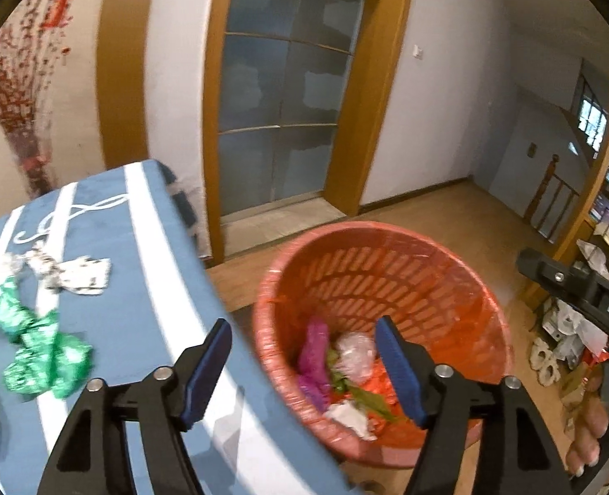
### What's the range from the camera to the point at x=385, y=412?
That's 27.0 cm.

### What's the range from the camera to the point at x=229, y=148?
That's 121.0 cm.

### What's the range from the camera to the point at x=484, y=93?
That's 194.5 cm.

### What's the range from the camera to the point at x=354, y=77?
That's 127.6 cm.

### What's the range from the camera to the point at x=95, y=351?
That's 12.9 cm.

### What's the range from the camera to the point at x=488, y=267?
That's 159.5 cm.

